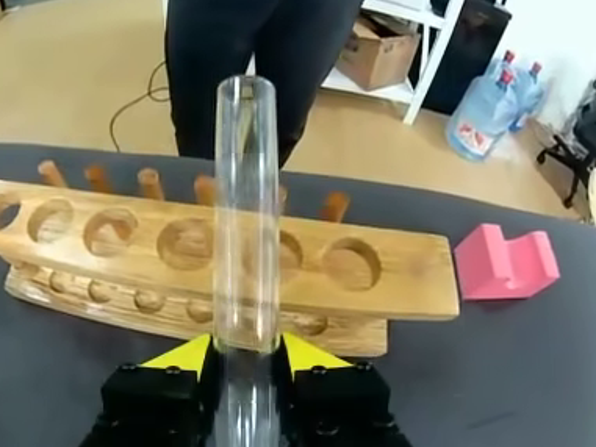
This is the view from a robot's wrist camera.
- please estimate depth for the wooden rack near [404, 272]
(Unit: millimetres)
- 118 mm
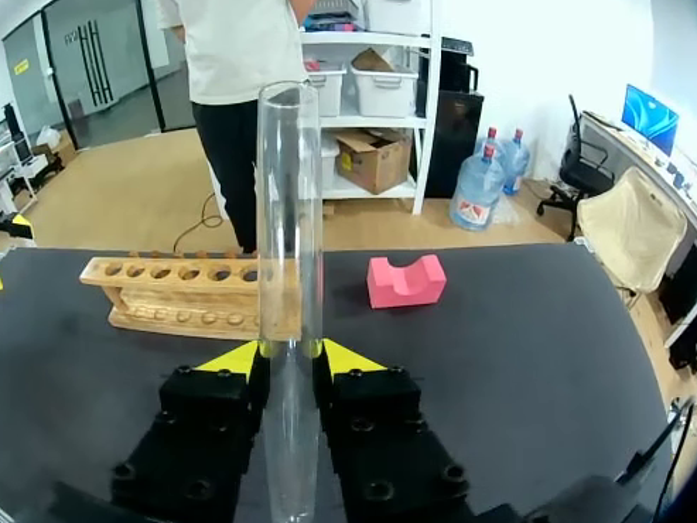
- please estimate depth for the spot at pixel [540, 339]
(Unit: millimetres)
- 299 mm
